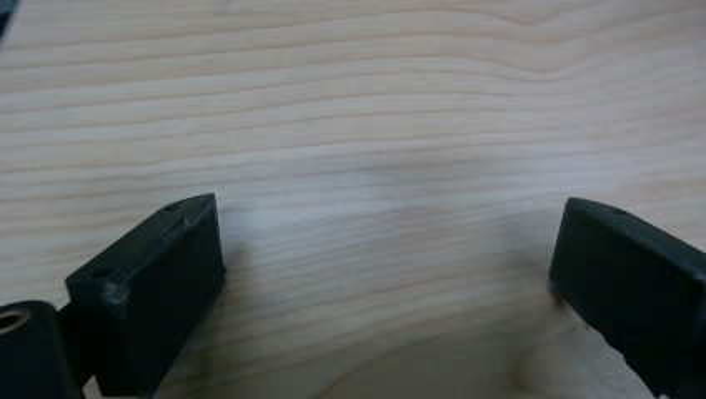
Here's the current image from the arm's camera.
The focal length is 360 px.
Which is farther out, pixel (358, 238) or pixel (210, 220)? Pixel (358, 238).
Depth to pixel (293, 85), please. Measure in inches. 4.9 inches.
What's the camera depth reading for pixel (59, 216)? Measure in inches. 4.0 inches.
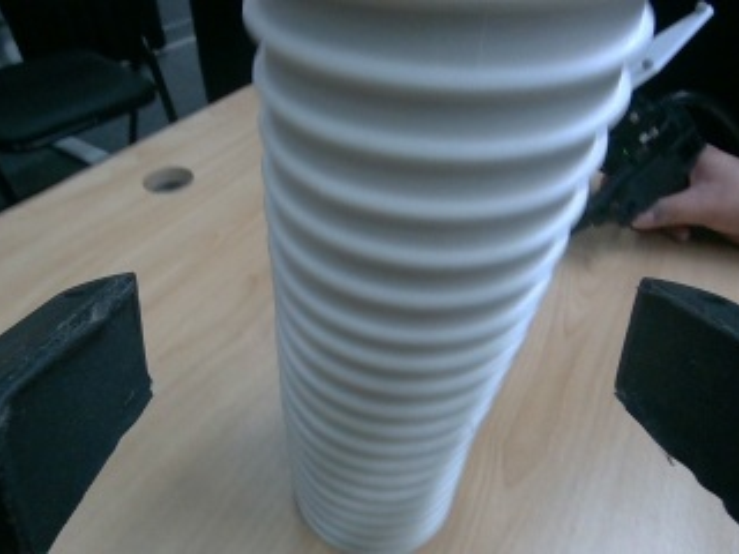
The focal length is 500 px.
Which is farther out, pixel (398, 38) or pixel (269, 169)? Pixel (269, 169).
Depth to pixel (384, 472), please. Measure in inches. 7.4 inches.
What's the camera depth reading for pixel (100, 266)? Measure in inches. 15.2 inches.
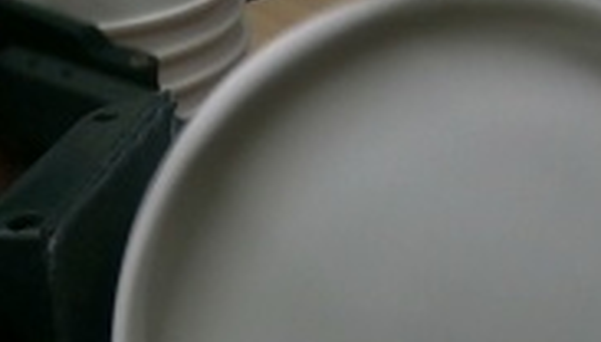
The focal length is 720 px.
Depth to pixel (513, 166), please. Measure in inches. 2.5 inches.
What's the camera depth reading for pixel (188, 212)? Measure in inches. 2.6 inches.
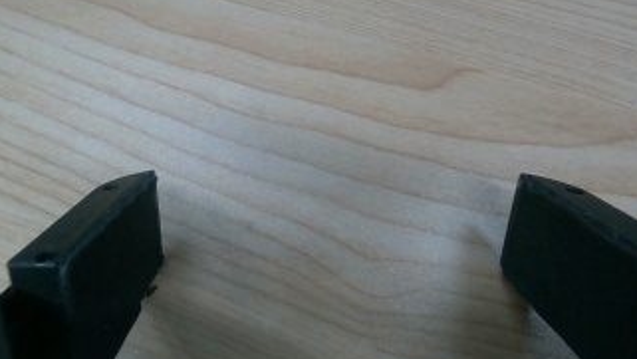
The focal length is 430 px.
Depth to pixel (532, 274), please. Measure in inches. 3.3 inches.
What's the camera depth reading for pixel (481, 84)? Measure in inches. 5.1 inches.
